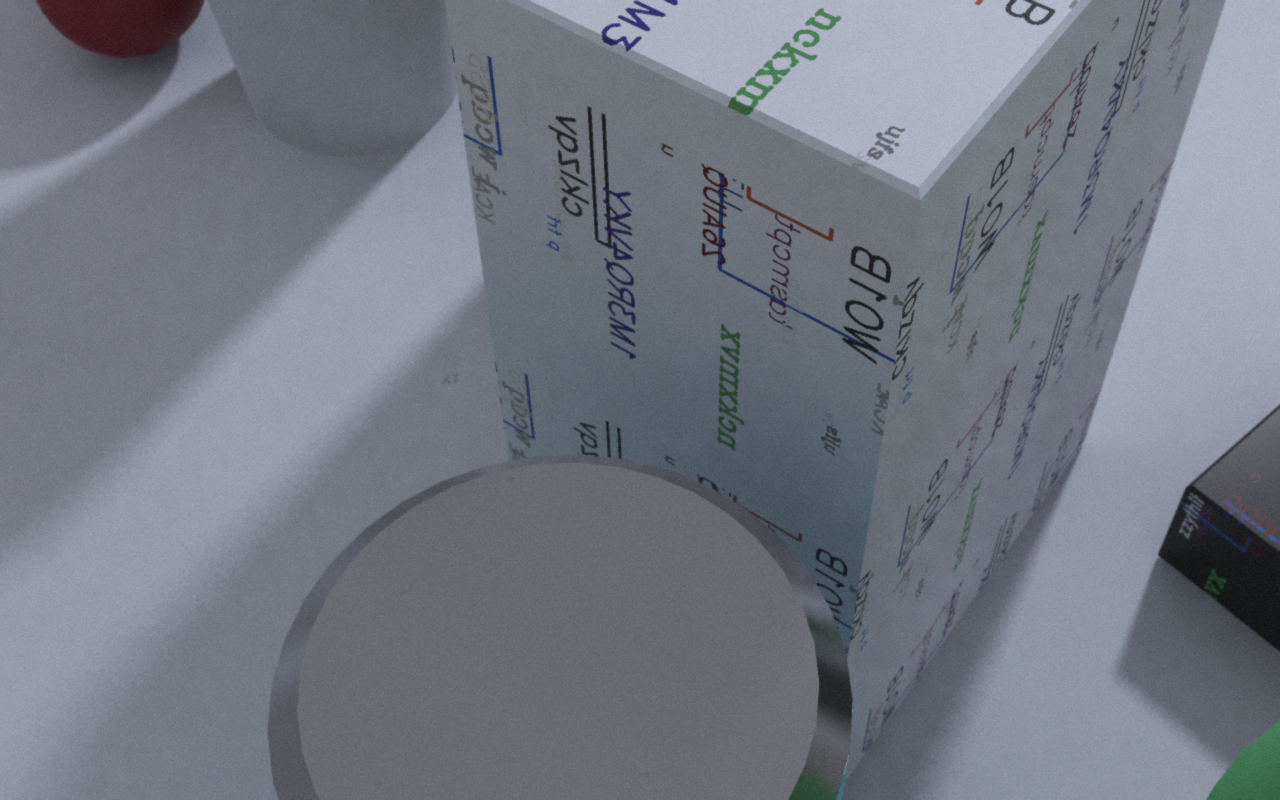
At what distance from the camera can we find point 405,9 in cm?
38.2

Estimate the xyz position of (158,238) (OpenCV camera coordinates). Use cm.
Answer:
(-11.1, -3.7, 39.9)

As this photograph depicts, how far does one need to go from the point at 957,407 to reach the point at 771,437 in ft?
0.097

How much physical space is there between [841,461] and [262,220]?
0.214m

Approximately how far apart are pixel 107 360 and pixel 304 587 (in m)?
0.076

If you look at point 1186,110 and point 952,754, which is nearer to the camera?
point 1186,110

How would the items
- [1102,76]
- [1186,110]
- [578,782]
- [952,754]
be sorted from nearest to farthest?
1. [578,782]
2. [1102,76]
3. [1186,110]
4. [952,754]

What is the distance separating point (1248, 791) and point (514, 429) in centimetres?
14.8

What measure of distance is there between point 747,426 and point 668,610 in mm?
45

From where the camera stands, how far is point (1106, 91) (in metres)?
0.230

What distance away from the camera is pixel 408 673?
0.635ft

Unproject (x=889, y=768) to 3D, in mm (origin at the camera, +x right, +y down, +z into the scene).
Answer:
(46, 67, 317)

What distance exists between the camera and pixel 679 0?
7.99 inches

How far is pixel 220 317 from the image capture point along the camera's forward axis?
0.385 m

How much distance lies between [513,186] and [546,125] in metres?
0.016

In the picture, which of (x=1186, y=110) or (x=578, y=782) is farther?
(x=1186, y=110)

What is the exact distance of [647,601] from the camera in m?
0.199

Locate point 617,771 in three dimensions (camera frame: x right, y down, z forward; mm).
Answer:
(-2, 40, 186)

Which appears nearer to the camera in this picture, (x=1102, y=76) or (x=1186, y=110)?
(x=1102, y=76)

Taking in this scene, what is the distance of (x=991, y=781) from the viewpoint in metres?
0.315

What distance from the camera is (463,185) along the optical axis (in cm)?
40.8

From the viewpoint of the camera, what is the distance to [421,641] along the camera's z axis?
19.6cm

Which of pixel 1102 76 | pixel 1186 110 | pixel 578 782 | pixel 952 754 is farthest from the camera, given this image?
pixel 952 754
